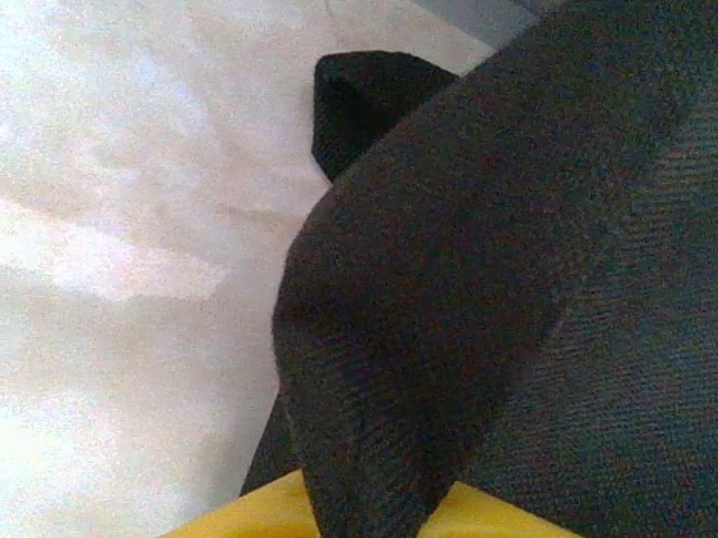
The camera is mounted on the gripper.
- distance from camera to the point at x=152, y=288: 5 inches
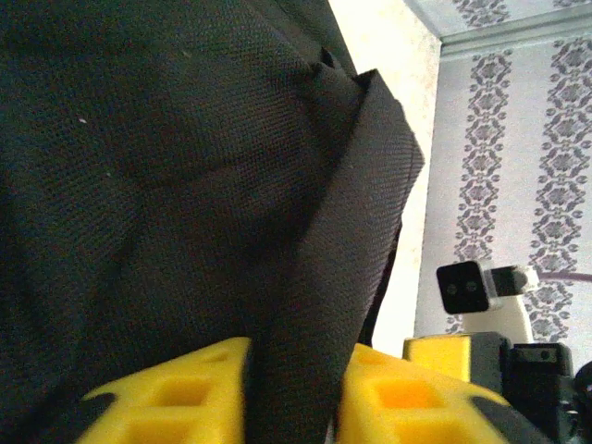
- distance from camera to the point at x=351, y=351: 3 inches
